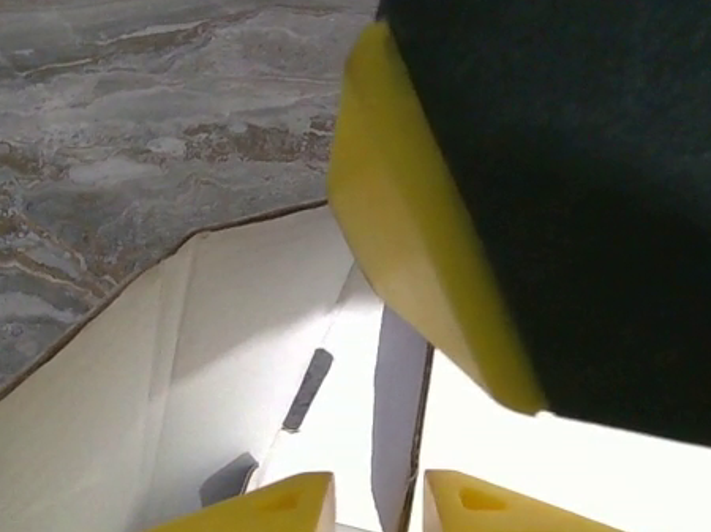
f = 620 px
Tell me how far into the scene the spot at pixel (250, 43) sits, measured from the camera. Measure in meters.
The depth is 0.370 meters.

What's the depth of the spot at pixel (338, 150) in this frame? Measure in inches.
Close to 2.4 inches.

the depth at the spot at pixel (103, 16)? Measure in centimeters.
The spot at pixel (103, 16) sits about 34.4 centimeters away.

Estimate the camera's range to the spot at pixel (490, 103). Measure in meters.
Roughly 0.043 meters.

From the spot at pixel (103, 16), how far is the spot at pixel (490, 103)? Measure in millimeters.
They're about 359 millimeters apart.

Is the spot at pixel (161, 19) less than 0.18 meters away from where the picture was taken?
No.

